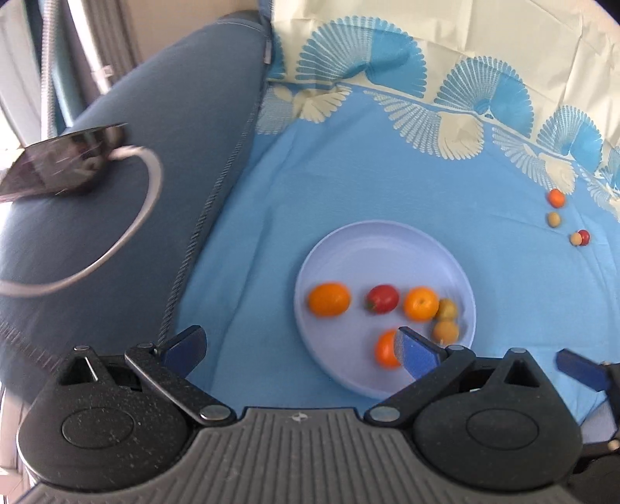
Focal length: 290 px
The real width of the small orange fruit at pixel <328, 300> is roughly 4.1 centimeters.
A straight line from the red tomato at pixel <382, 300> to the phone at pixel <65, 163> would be 31.2 centimeters long.
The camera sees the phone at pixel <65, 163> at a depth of 16.4 centimeters.
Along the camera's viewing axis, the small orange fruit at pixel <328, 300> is 26.6 centimeters out.
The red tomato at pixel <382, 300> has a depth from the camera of 27.2 centimeters.
